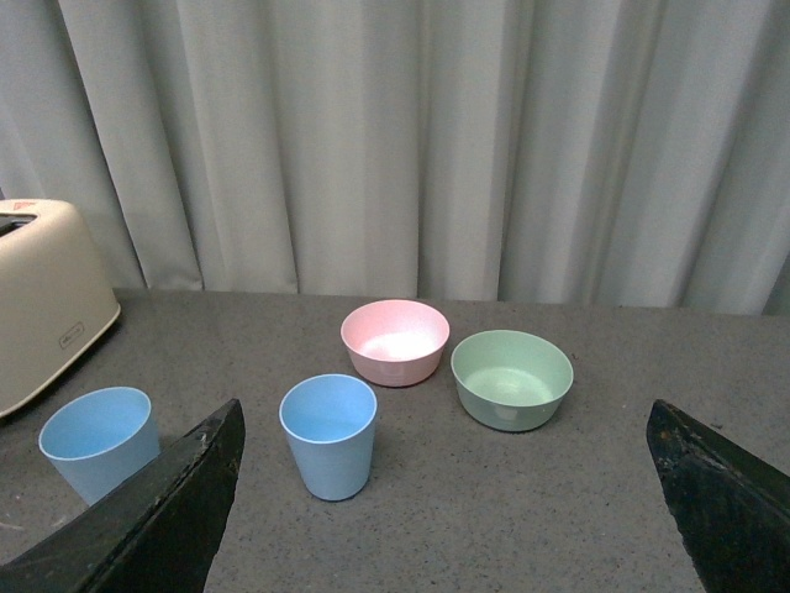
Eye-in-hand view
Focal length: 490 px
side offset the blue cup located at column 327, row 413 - left 7 cm
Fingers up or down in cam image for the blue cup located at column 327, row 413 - down
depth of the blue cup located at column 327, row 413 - 44 cm
